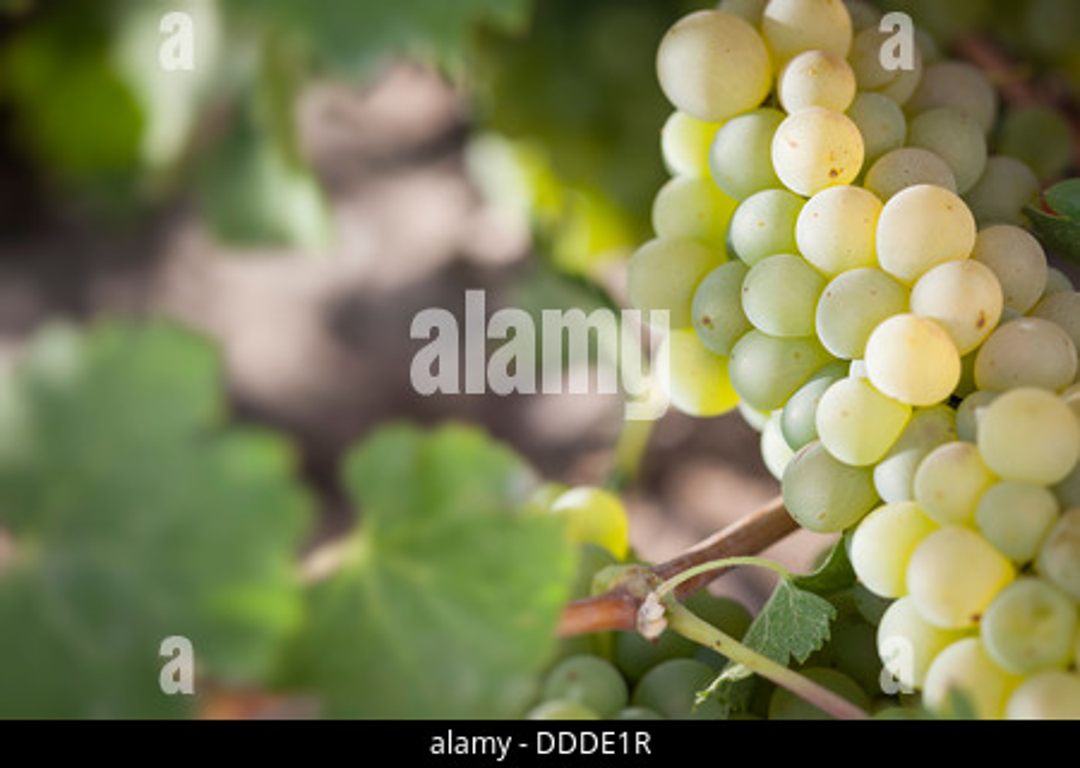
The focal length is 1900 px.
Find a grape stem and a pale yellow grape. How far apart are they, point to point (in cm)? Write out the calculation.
Grape stem: pixel (687, 562), depth ≈ 27.4 cm
Pale yellow grape: pixel (714, 66), depth ≈ 27.5 cm
Gap across the image ≈ 7.2 cm
Depth gap = 27.5 − 27.4 = 0.1 cm
Distance = √(gap across the image² + depth gap²) = √(7.2² + 0.1²) = 7.2 cm
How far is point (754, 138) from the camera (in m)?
0.28
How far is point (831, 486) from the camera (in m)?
0.26
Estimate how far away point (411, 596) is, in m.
0.26
